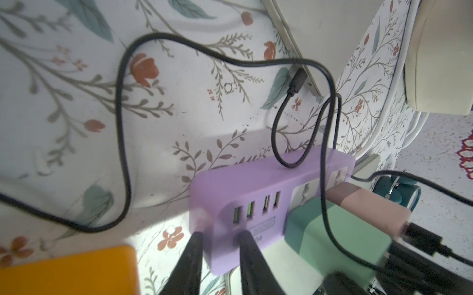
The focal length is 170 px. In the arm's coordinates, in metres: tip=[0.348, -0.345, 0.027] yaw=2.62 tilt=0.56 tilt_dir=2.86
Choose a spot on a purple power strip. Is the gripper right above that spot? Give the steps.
Purple power strip: at (225, 188)
Where the gripper would land: (225, 239)
Offset right in the picture ≈ 0.002 m
Offset up in the picture ≈ 0.029 m
Picture right, in the arm's axes = (cos(yaw), sin(yaw)) = (cos(2.62), sin(2.62)) = (-0.867, 0.498)
Picture up, in the arm's axes = (-sin(yaw), cos(yaw)) = (-0.498, -0.867)
Move = offset right × picture right + offset up × picture up = 0.002 × (-0.867, 0.498) + 0.029 × (-0.498, -0.867) = (-0.016, -0.024) m
Goal = tip + move = (0.348, -0.345) + (-0.016, -0.024) = (0.332, -0.369) m
Length of the move = √((-0.016)² + (-0.024)²) = 0.029 m
Lined up (within 0.02 m)? 0.029 ≥ 0.02, so no
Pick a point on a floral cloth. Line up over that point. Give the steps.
Floral cloth: at (201, 106)
Where the gripper would land: (225, 239)
Offset right in the picture ≈ -0.002 m
Offset up in the picture ≈ 0.068 m
Picture right, in the arm's axes = (cos(yaw), sin(yaw)) = (cos(2.62), sin(2.62)) = (-0.867, 0.498)
Picture up, in the arm's axes = (-sin(yaw), cos(yaw)) = (-0.498, -0.867)
Move = offset right × picture right + offset up × picture up = -0.002 × (-0.867, 0.498) + 0.068 × (-0.498, -0.867) = (-0.032, -0.060) m
Goal = tip + move = (0.348, -0.345) + (-0.032, -0.060) = (0.316, -0.405) m
Length of the move = √((-0.032)² + (-0.060)²) = 0.068 m
Lined up before moving (within 0.02 m)? 0.068 ≥ 0.02, so no
